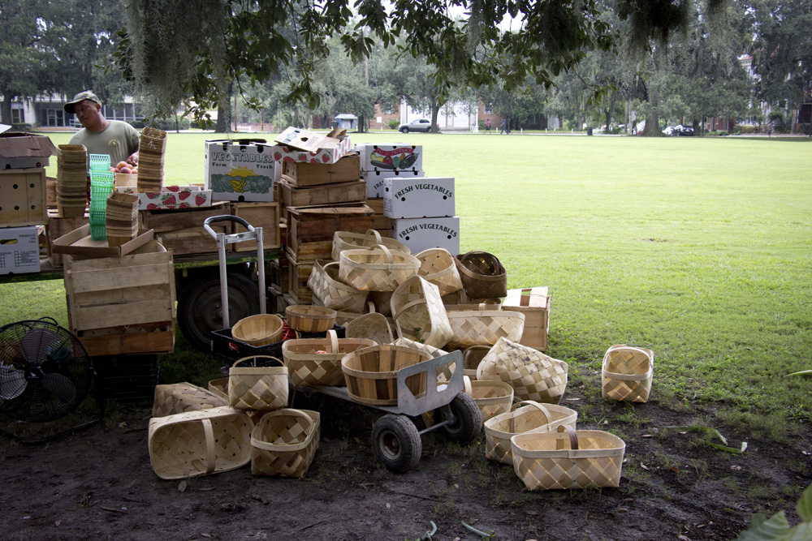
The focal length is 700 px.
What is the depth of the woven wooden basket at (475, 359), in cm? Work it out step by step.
Endpoints: (486, 345), (470, 379)
True span ≈ 30.1 cm
Apparent span = √((486 − 470)² + (379 − 345)²) = 38 px
Depth = focal length × true span ÷ apparent span = 700 × 30.1 ÷ 38 = 554.5 cm
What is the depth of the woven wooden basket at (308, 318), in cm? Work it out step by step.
Endpoints: (285, 314), (336, 316)
True span ≈ 37.8 cm
Apparent span = √((336 − 285)² + (316 − 314)²) = 51 px
Depth = focal length × true span ÷ apparent span = 700 × 37.8 ÷ 51 = 518.8 cm
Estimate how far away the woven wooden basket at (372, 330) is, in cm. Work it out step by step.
Endpoints: (345, 328), (394, 339)
True span ≈ 40.0 cm
Apparent span = √((394 − 345)² + (339 − 328)²) = 50 px
Depth = focal length × true span ÷ apparent span = 700 × 40.0 ÷ 50 = 560.0 cm
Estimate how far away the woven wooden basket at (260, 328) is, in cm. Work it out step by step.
Endpoints: (232, 335), (282, 325)
True span ≈ 38.9 cm
Apparent span = √((282 − 232)² + (335 − 325)²) = 51 px
Depth = focal length × true span ÷ apparent span = 700 × 38.9 ÷ 51 = 533.9 cm
